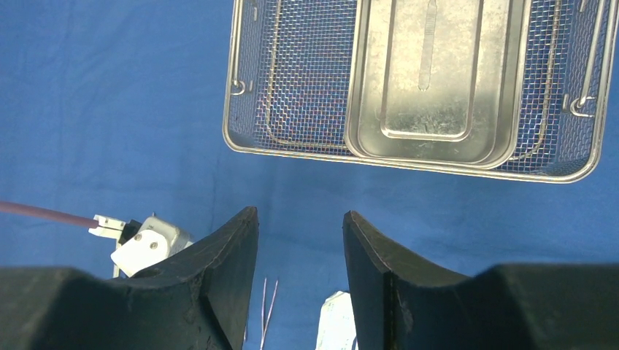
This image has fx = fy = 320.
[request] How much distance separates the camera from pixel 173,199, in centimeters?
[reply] That's 45.4 centimeters.
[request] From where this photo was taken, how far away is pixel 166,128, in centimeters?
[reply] Depth: 46.0 centimeters.
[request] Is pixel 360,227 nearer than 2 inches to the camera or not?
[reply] no
